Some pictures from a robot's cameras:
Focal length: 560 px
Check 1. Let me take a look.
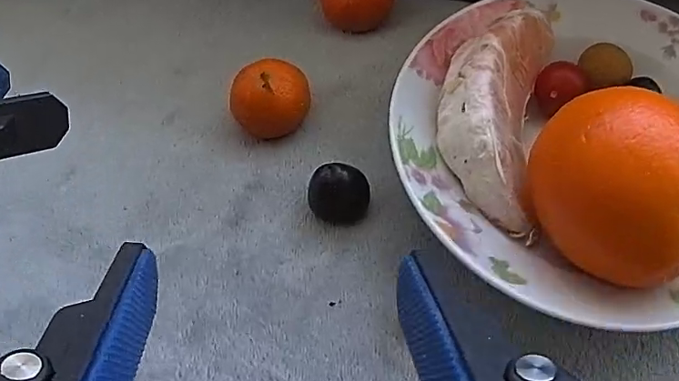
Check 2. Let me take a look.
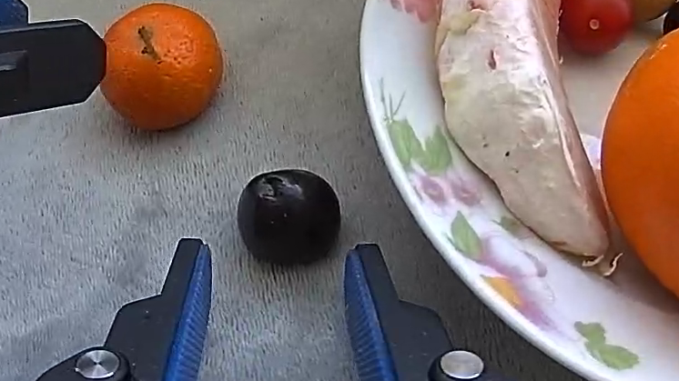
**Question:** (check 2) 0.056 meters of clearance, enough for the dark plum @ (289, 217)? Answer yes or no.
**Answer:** Yes

